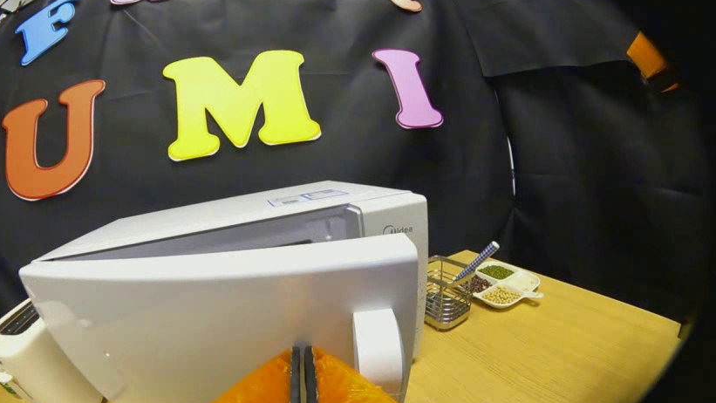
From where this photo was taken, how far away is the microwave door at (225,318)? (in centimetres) ~11.1 cm.
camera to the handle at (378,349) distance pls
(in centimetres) ~11.1 cm.
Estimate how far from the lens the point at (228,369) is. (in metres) ~0.116 m.
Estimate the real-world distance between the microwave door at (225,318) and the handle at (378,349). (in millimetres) ~76 mm.
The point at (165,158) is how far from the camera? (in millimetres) ~472 mm.
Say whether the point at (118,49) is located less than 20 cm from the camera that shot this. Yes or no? No.
